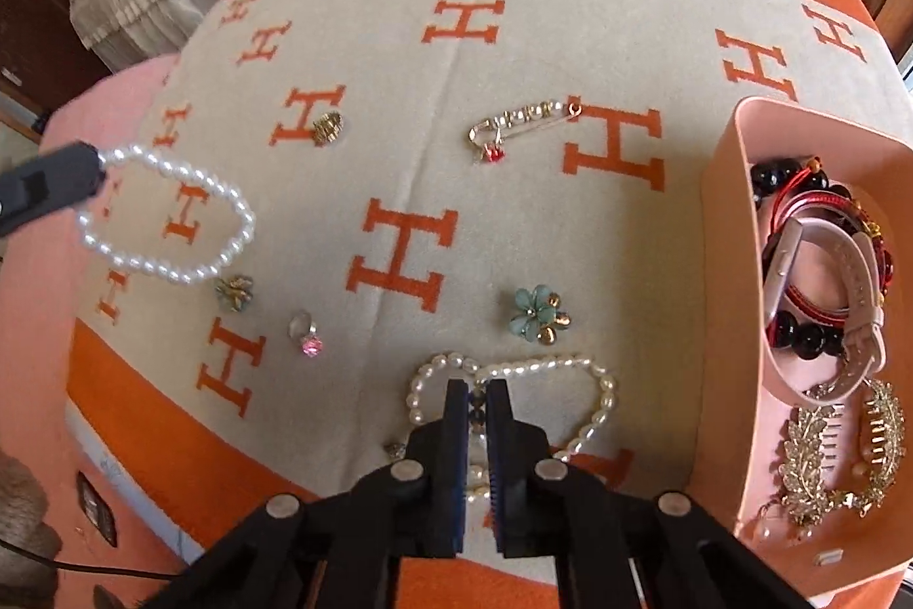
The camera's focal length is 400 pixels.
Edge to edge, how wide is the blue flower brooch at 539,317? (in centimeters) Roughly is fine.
2 centimeters.

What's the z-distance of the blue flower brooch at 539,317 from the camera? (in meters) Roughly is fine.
0.15 meters.

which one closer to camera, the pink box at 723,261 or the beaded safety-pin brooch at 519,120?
The pink box.

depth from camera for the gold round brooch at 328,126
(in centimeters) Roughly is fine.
20 centimeters.

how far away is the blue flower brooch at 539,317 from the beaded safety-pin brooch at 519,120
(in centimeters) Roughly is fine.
9 centimeters.

